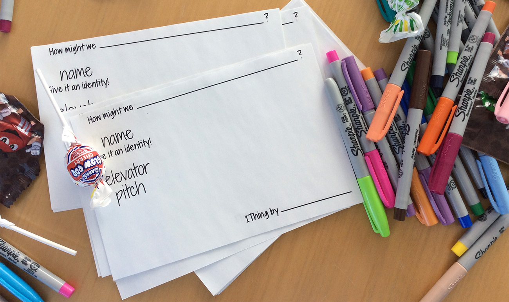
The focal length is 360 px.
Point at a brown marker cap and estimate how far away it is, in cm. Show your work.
Position in the image: (421, 80)
Edges: (417, 108), (425, 50)
Span in pixels = √((425 - 417)² + (108 - 50)²) = 59 px
True span ≈ 4.6 cm
Distance = focal length × true span / span in pixels = 360 × 4.6 / 59 = 28.1 cm
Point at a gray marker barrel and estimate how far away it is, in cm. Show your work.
Position in the image: (408, 158)
Edges: (395, 216), (415, 108)
Span in pixels = √((415 - 395)² + (216 - 108)²) = 110 px
True span ≈ 8.8 cm
Distance = focal length × true span / span in pixels = 360 × 8.8 / 110 = 28.8 cm
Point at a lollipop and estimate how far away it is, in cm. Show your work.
Position in the image: (82, 159)
Edges: (36, 69), (104, 206)
Span in pixels = √((104 - 36)² + (206 - 69)²) = 153 px
True span ≈ 11.8 cm
Distance = focal length × true span / span in pixels = 360 × 11.8 / 153 = 27.8 cm
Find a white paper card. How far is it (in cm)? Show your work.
Position in the image: (217, 159)
Edges: (97, 210), (333, 119)
Span in pixels = √((333 - 97)² + (210 - 119)²) = 253 px
True span ≈ 21.0 cm
Distance = focal length × true span / span in pixels = 360 × 21.0 / 253 = 29.9 cm
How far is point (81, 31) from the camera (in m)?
0.301
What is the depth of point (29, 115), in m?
0.293
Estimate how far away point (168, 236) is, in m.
0.295
